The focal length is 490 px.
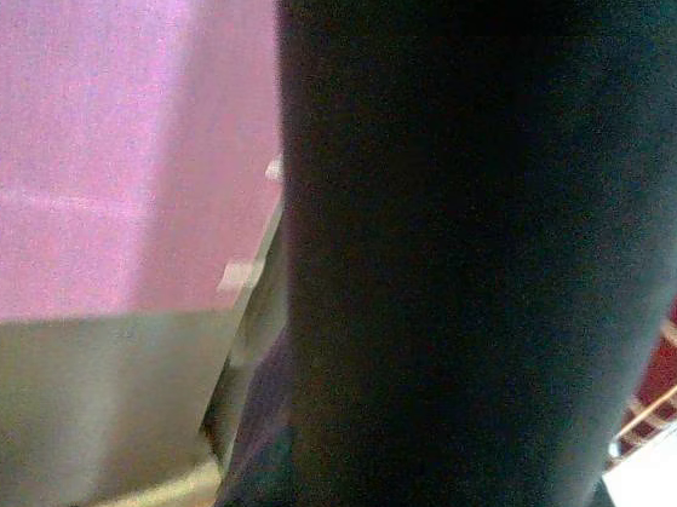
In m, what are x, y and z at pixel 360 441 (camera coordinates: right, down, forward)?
(0.003, 0.024, 0.064)

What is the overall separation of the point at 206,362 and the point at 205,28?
37.1 centimetres

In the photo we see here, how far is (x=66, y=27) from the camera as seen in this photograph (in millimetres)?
301

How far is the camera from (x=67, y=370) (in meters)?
0.481

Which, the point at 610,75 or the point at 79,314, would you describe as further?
the point at 79,314

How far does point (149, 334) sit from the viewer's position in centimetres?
49.9

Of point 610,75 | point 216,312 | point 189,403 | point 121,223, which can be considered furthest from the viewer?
point 189,403

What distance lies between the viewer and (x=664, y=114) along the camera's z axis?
51 millimetres

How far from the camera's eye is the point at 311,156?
0.057 meters

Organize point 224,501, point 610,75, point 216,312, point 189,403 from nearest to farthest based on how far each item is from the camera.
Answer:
point 610,75 → point 224,501 → point 216,312 → point 189,403

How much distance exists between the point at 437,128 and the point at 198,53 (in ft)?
1.113

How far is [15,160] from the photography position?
33.6 cm

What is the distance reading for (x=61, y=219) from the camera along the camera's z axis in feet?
1.235

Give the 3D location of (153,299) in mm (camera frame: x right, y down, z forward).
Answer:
(-175, 43, 470)

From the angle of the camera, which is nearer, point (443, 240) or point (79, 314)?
point (443, 240)

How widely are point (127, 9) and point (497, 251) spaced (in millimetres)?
335

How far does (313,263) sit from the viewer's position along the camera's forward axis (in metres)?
0.061

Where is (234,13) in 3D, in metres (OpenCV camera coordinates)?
(-0.073, -0.168, 0.341)

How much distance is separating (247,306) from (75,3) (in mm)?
332

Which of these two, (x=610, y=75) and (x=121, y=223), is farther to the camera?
(x=121, y=223)

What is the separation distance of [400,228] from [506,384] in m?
0.023

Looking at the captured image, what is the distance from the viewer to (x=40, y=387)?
48.0 cm

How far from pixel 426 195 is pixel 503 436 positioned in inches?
1.26
